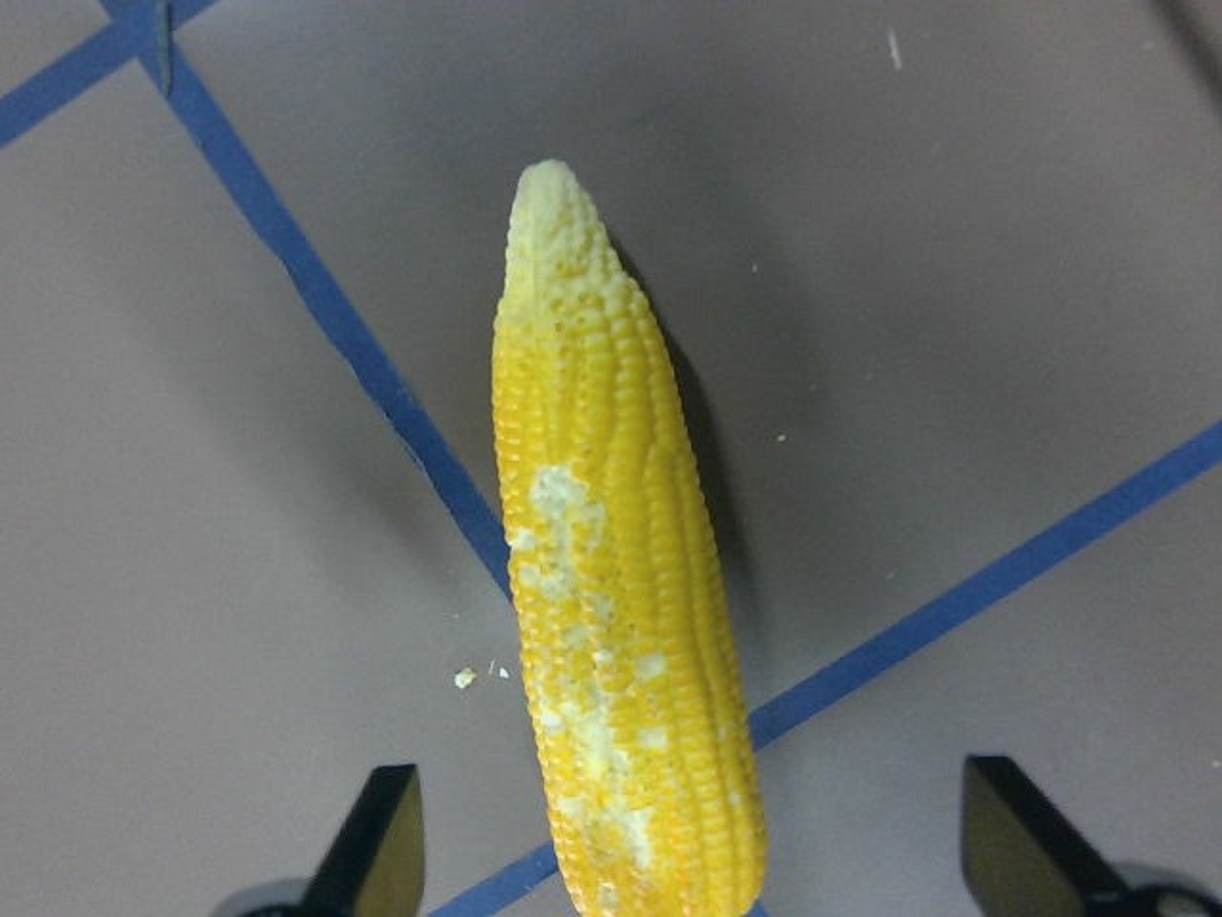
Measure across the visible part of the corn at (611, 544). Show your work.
True span ≈ 4.6 cm
Opposite edges: (511, 562), (708, 527)
Apparent span = sqrt((708 - 511)^2 + (562 - 527)^2) = 200 px
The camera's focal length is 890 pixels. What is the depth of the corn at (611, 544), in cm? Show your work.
Depth = focal length * true span / apparent span = 890 * 4.6 / 200 = 20.5 cm
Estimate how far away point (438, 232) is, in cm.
22.6
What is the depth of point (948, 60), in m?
0.223
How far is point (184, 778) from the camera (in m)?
0.242
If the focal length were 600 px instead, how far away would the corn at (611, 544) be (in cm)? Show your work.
Depth = focal length * true span / apparent span = 600 * 4.6 / 200 = 13.8 cm
